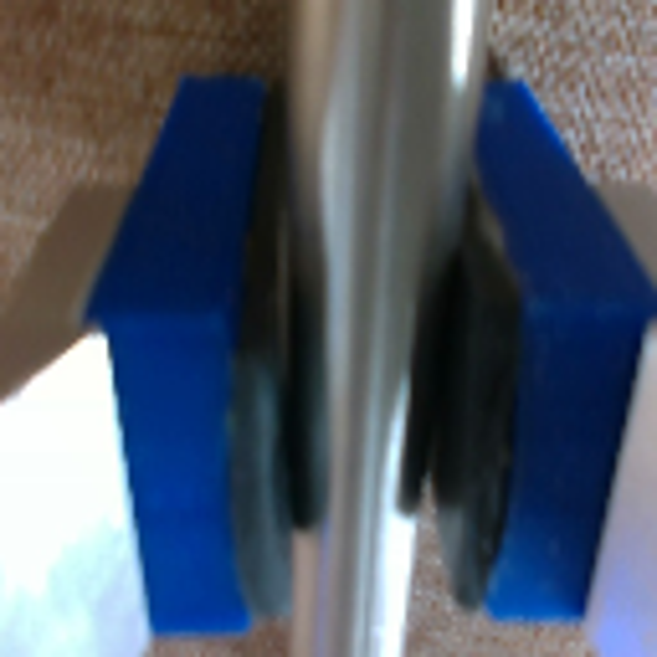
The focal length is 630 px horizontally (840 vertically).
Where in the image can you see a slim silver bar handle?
[366,156]

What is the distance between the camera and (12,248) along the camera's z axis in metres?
0.144

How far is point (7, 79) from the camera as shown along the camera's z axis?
132mm
